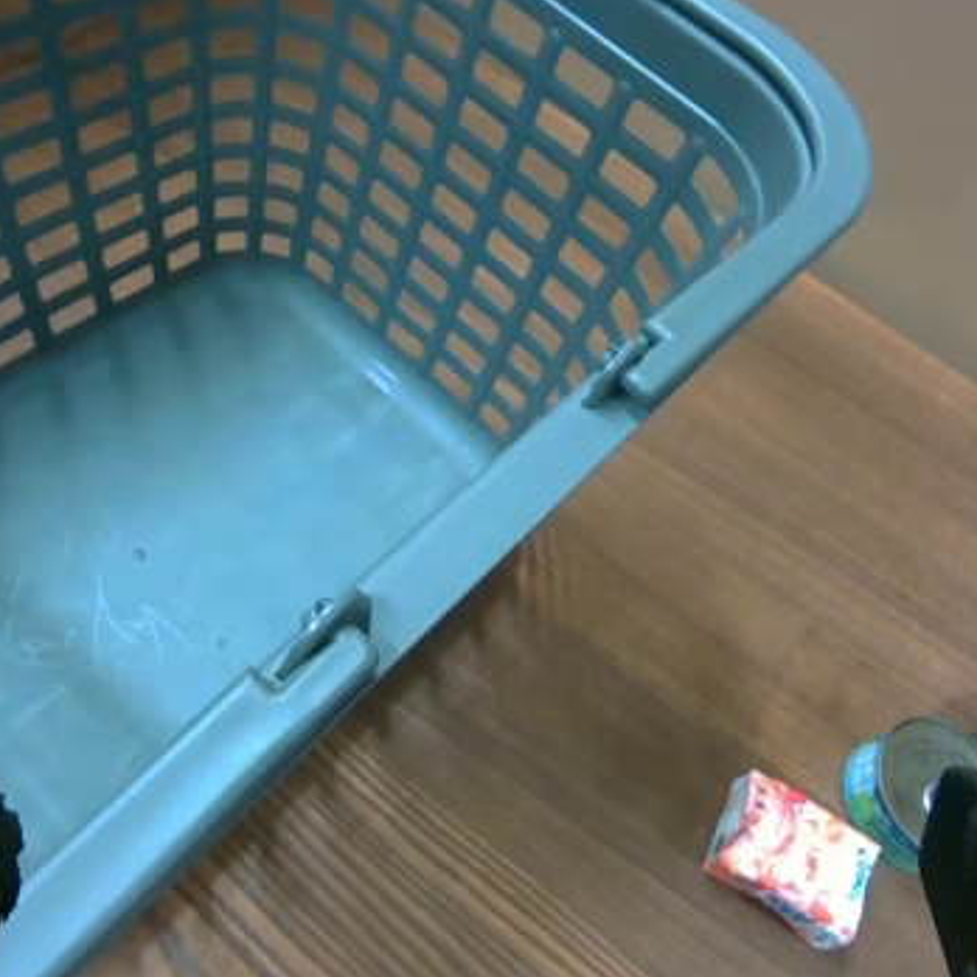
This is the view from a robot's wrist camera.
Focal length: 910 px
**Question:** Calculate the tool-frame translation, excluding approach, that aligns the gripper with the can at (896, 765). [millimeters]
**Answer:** 218 right / 253 down

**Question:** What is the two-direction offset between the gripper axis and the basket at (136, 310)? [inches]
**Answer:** 7.0 left / 2.0 down

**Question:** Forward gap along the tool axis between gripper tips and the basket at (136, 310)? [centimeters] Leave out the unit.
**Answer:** 40.7

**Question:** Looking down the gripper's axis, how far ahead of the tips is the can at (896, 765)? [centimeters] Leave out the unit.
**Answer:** 28.5

